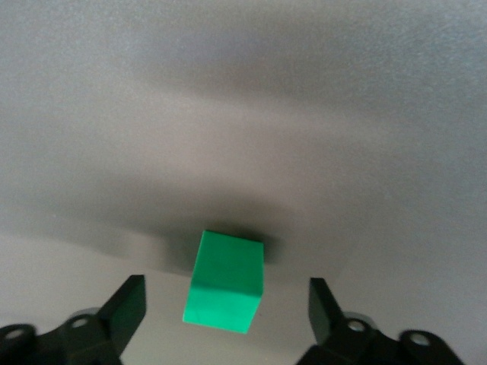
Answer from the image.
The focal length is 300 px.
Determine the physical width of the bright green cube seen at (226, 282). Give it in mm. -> 33
